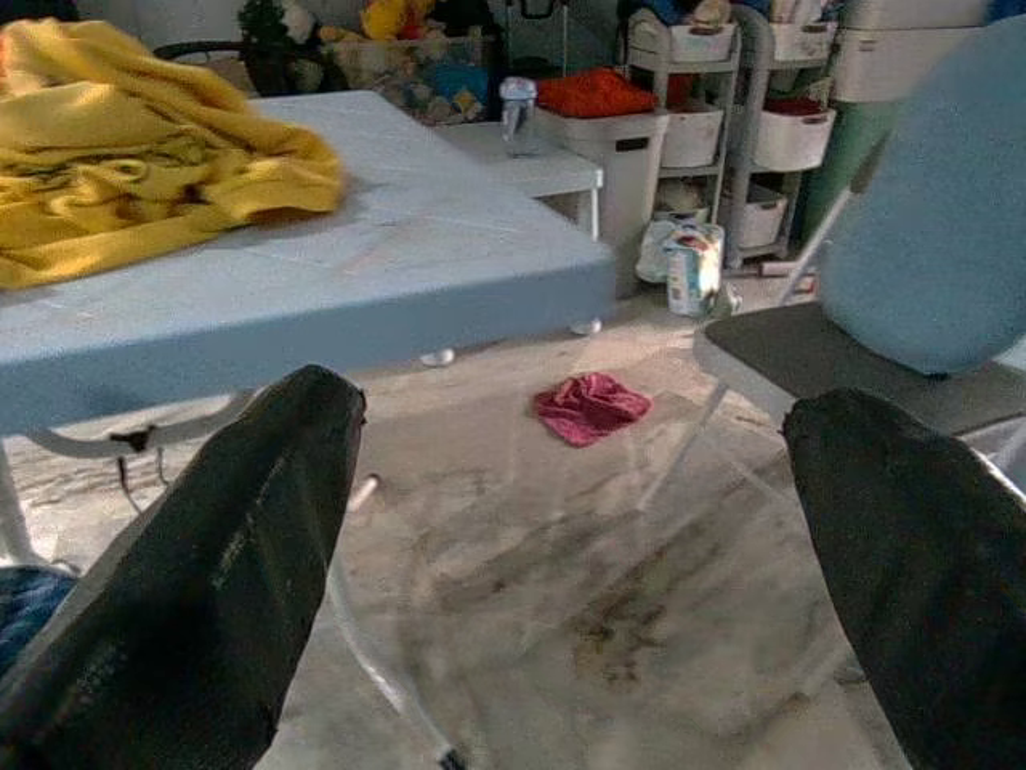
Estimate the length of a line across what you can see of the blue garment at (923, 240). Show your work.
Real span ≈ 39.7 cm
Edges: (923, 84), (923, 372)
Span in the image = 372 - 84 = 288 px
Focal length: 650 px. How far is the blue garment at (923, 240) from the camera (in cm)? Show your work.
Depth = focal length · real span / span in the image = 650 · 39.7 / 288 = 89.6 cm
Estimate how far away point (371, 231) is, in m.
0.45
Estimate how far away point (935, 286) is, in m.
0.85
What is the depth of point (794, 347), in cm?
92.9
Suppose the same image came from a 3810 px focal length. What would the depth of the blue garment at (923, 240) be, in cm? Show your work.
Depth = focal length · real span / span in the image = 3810 · 39.7 / 288 = 525.2 cm
